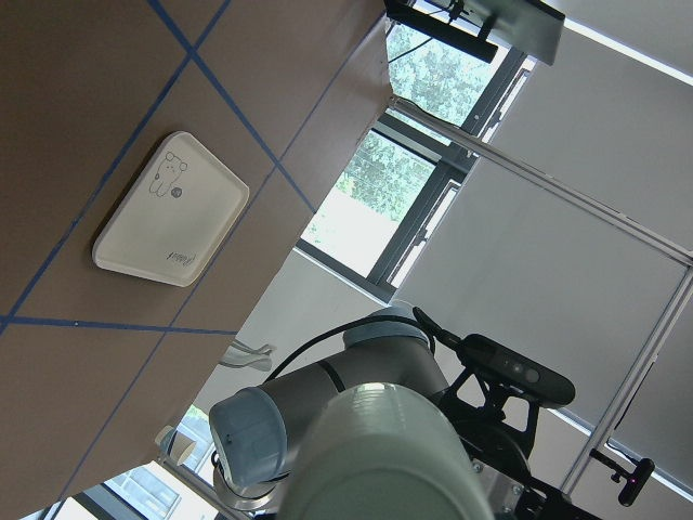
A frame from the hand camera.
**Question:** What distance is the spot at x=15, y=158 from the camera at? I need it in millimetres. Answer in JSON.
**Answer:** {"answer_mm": 498}

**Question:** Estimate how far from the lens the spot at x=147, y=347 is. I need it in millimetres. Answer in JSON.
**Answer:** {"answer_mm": 961}

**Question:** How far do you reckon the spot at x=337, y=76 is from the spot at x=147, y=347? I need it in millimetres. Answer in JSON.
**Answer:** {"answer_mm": 656}

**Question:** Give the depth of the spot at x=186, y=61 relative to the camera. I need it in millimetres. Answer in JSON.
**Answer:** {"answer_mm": 631}

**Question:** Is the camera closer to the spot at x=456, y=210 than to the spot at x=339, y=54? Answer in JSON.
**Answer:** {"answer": false}

